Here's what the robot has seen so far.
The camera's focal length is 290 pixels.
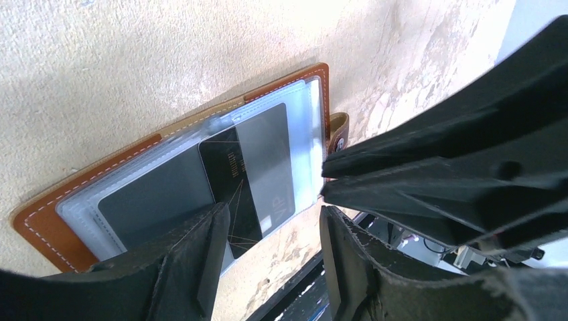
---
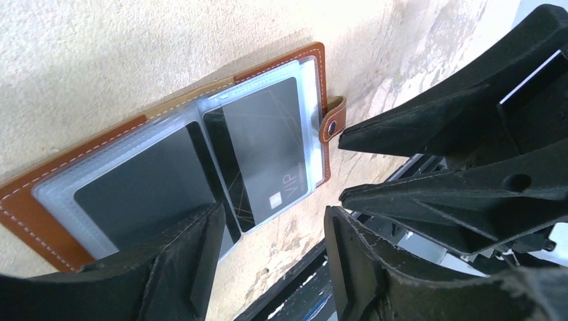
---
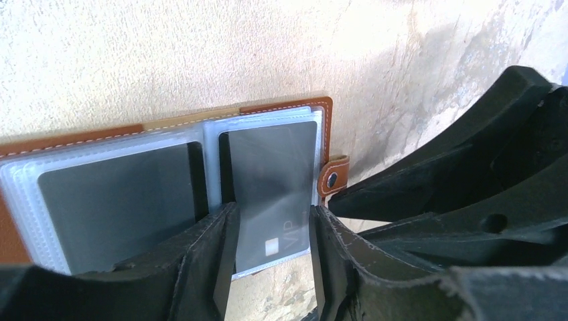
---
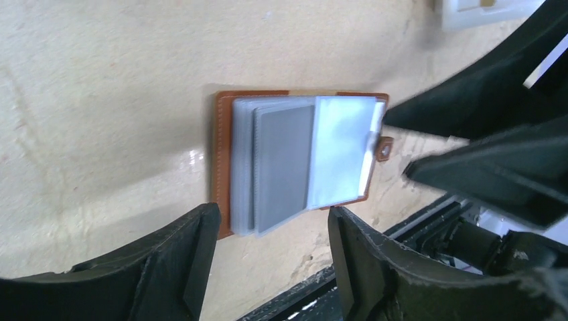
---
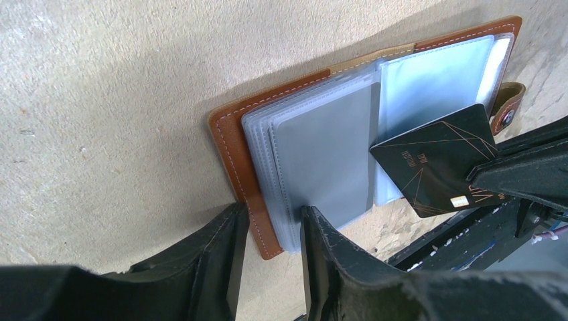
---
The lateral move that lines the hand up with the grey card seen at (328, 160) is 3 cm right.
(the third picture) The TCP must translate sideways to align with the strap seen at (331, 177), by 4 cm right.
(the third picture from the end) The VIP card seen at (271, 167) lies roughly 2 cm from the fingertips.
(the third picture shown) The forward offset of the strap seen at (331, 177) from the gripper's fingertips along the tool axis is 3 cm.
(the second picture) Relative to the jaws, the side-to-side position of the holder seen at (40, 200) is 8 cm left.
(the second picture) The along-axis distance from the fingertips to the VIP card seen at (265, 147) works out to 3 cm.
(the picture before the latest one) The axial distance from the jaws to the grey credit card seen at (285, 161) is 6 cm.
